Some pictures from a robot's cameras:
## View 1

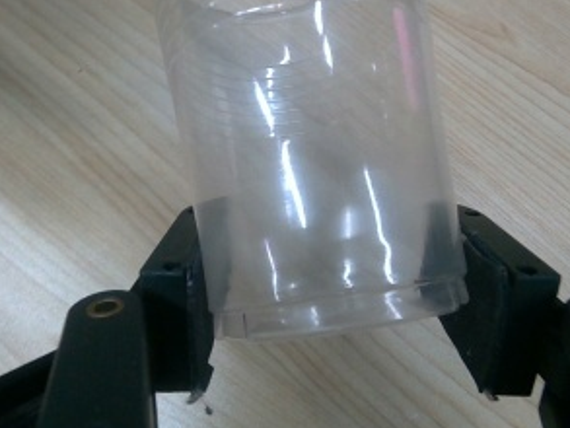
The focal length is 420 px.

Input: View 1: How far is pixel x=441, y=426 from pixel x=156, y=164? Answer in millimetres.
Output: Around 145 millimeters
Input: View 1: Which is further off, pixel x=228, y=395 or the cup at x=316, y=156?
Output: Pixel x=228, y=395
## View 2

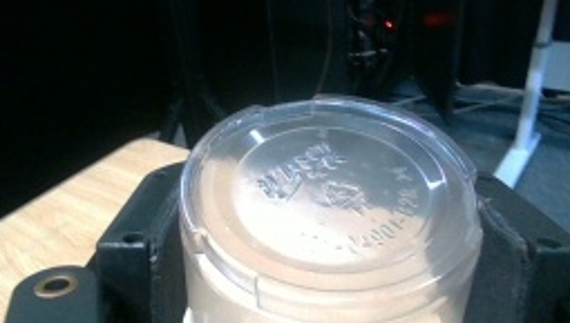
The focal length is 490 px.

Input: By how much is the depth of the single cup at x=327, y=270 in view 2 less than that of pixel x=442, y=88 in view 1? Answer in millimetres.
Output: 112 millimeters
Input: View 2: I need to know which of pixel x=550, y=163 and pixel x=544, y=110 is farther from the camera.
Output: Pixel x=544, y=110
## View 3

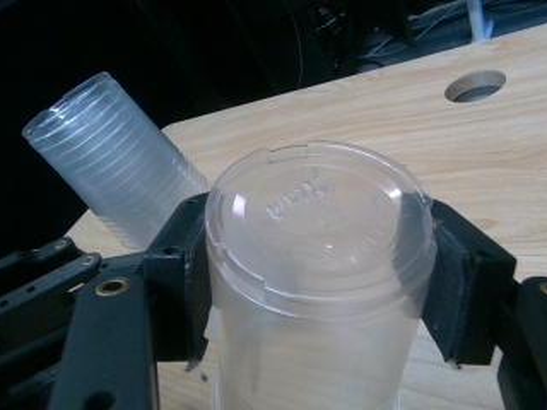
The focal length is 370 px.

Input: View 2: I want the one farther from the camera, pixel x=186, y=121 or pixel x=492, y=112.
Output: Pixel x=492, y=112
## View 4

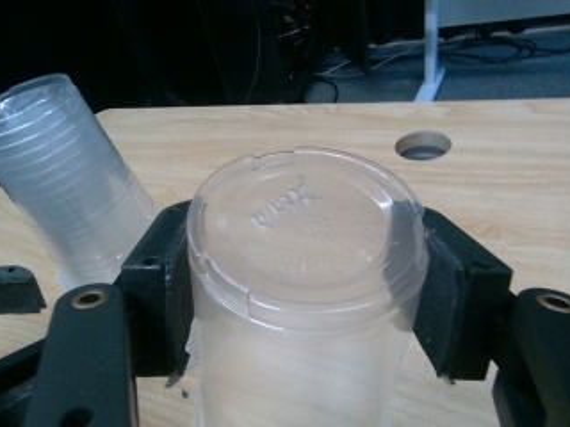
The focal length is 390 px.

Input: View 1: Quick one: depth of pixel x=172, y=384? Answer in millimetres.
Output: Around 75 millimeters
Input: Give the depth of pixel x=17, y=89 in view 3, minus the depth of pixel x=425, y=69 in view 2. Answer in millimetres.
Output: -848 millimeters
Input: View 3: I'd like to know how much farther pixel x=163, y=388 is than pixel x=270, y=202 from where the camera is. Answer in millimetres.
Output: Around 175 millimeters
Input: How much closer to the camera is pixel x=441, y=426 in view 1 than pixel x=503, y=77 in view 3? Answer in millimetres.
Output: 179 millimeters
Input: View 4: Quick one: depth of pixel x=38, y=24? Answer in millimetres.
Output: Around 1120 millimeters
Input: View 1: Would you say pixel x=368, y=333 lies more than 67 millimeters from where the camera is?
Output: Yes
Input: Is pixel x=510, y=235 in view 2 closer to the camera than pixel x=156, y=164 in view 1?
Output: Yes
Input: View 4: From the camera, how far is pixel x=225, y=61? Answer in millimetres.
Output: Around 1462 millimeters
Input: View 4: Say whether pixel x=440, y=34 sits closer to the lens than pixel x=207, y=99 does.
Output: No
